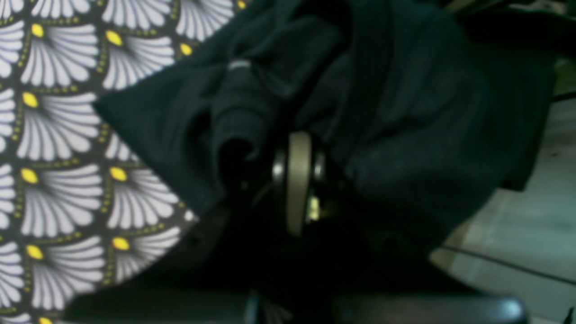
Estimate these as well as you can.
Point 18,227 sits 7 centimetres from the camera.
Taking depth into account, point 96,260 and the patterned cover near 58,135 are 4 centimetres apart.
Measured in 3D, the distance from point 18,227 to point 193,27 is 9 centimetres.
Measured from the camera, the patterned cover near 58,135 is 8 centimetres away.
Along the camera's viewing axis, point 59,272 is 8 centimetres out.
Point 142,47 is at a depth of 9 centimetres.
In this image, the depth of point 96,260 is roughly 8 centimetres.
